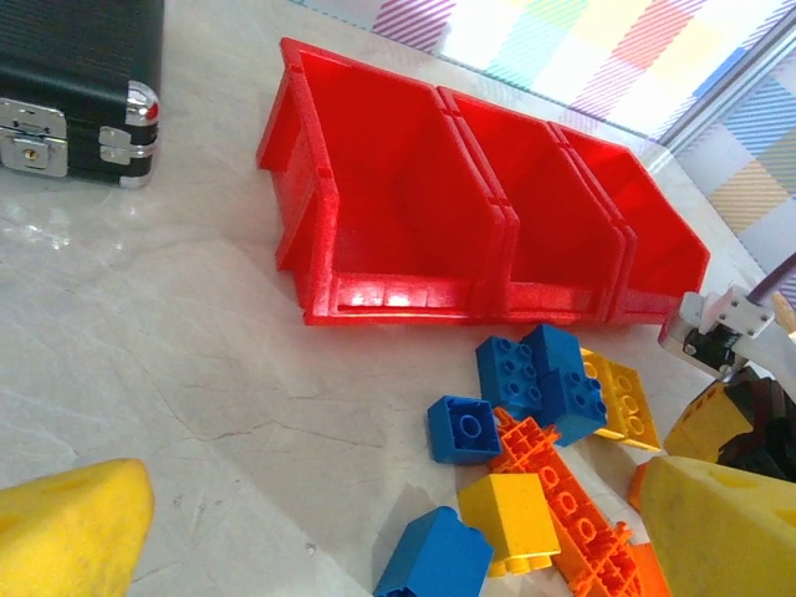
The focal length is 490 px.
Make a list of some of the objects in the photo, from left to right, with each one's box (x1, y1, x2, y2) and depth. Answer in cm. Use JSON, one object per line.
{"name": "black case", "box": [0, 0, 164, 188], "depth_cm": 22.5}
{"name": "red plastic bin", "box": [257, 39, 506, 325], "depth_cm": 37.4}
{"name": "blue toy block", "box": [373, 506, 494, 597], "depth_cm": 20.7}
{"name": "blue toy block", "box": [428, 396, 502, 464], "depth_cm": 26.3}
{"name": "red plastic bin", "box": [439, 88, 637, 323], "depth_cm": 39.6}
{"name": "yellow toy block", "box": [458, 474, 561, 577], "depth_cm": 23.6}
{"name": "blue toy block", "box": [476, 336, 542, 420], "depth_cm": 30.7}
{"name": "orange toy block", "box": [489, 408, 643, 597], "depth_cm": 25.3}
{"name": "blue toy block", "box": [521, 325, 607, 447], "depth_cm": 28.8}
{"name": "red plastic bin", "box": [556, 126, 710, 323], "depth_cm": 44.7}
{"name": "yellow toy block", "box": [581, 348, 660, 451], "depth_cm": 33.7}

